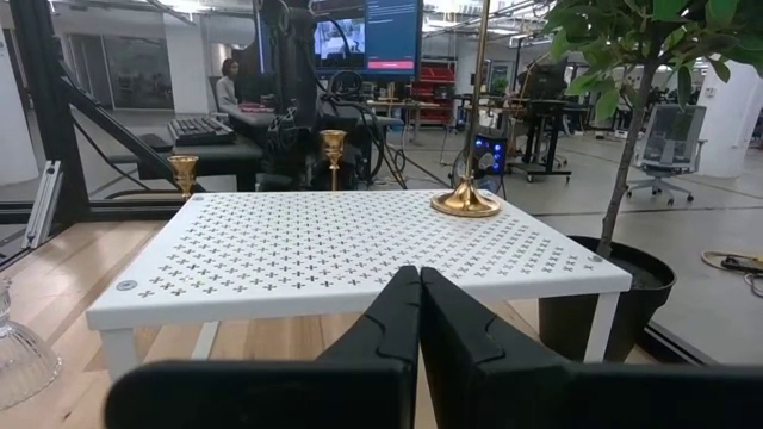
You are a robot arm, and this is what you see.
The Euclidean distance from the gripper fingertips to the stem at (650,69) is 33.3 cm.
